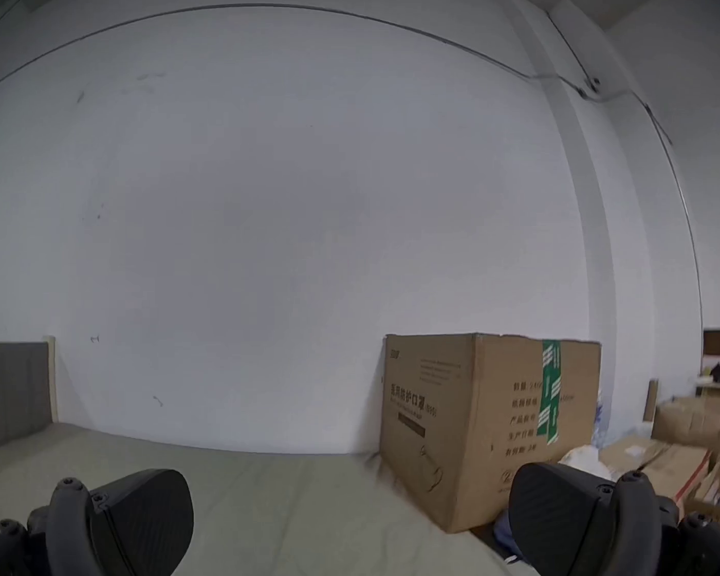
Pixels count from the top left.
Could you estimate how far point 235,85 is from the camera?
1.22 meters.
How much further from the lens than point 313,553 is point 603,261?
My estimate is 1.12 meters.
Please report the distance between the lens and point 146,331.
Point 146,331 sits about 0.96 meters away.
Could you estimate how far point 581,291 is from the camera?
Depth: 1.61 meters.
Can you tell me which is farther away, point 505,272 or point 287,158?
The more distant is point 505,272.
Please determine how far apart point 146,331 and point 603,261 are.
They're about 2.60 meters apart.
